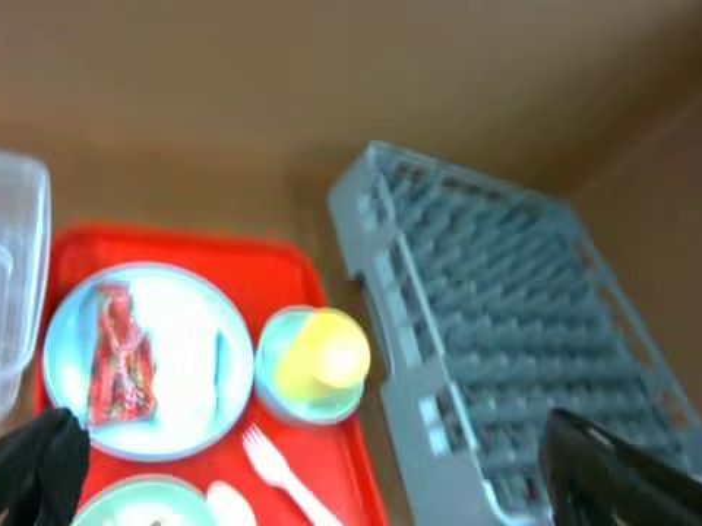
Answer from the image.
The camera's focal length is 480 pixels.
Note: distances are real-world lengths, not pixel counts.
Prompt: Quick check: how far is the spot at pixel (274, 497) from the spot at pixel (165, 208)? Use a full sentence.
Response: distance from the spot at pixel (274, 497) to the spot at pixel (165, 208) is roughly 33.8 cm

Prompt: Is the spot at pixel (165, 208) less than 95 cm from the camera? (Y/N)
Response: Y

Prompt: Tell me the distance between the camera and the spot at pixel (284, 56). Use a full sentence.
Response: The distance between the lens and the spot at pixel (284, 56) is 55.0 cm.

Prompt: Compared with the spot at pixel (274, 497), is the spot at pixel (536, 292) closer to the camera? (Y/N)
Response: N

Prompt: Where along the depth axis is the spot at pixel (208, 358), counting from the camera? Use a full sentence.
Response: The camera is separated from the spot at pixel (208, 358) by 46.3 cm.

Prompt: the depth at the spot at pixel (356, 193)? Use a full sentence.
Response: The distance from the camera to the spot at pixel (356, 193) is 65.4 cm.

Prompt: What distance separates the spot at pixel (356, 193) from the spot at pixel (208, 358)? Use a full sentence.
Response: The straight-line distance between the spot at pixel (356, 193) and the spot at pixel (208, 358) is 30.7 cm.

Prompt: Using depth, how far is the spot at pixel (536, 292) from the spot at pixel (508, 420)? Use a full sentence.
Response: Going straight from the spot at pixel (536, 292) to the spot at pixel (508, 420) covers 29.4 cm.

